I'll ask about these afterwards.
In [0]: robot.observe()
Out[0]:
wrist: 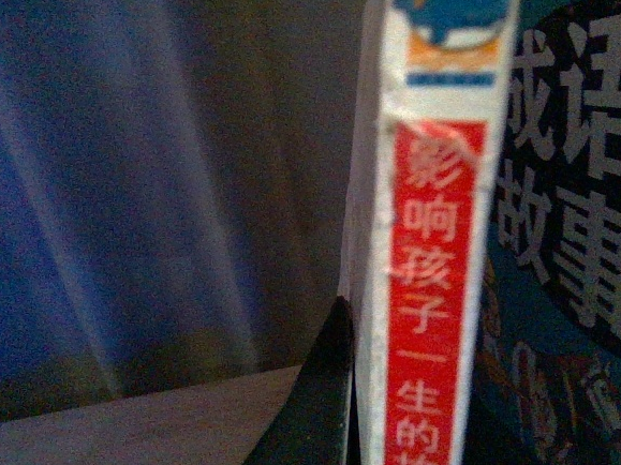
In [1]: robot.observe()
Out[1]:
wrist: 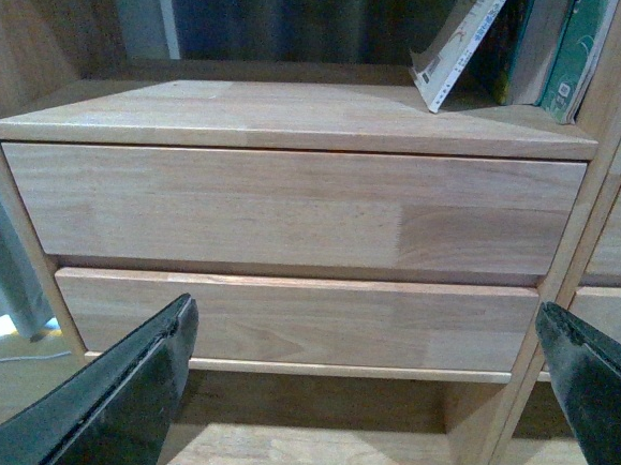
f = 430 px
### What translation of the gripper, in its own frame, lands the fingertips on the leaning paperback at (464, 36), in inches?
Right: 5.1in; up: 0.8in; forward: 15.3in.

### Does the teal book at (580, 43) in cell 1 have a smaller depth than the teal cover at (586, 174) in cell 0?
No.

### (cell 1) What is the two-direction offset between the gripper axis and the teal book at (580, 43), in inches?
Right: 9.0in; up: 0.7in.

